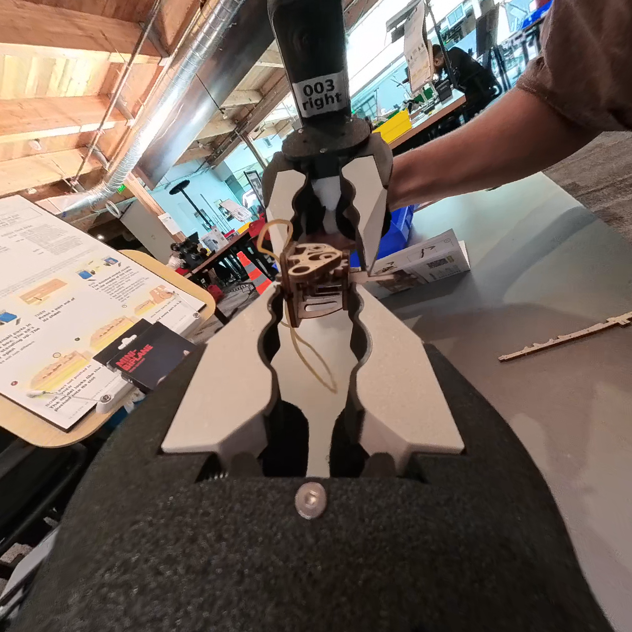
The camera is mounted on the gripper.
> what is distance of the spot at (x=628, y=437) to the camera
around 15.2 cm
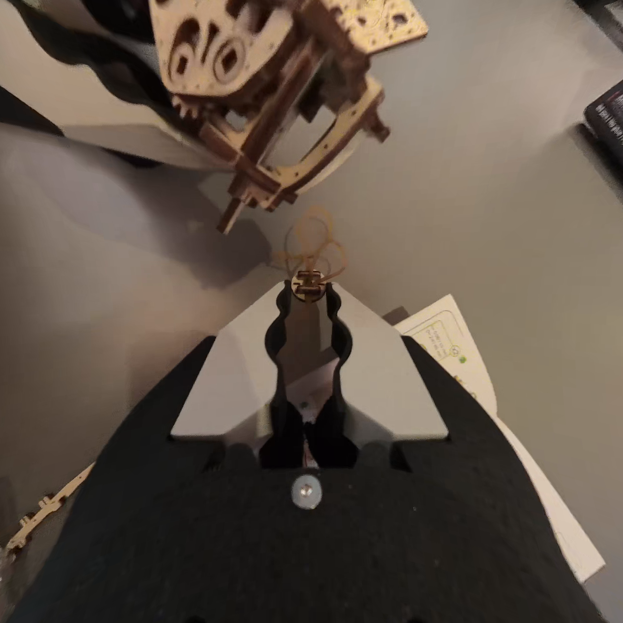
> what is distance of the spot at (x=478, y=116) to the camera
around 21.5 cm
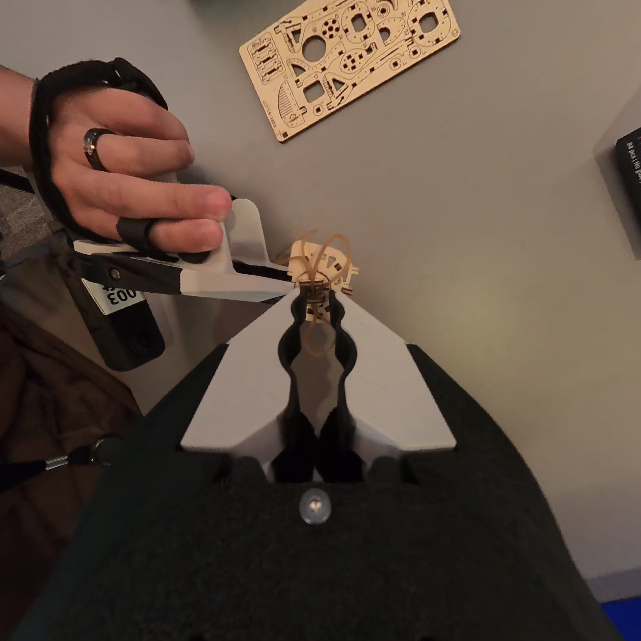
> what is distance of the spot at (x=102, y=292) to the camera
around 20.4 cm
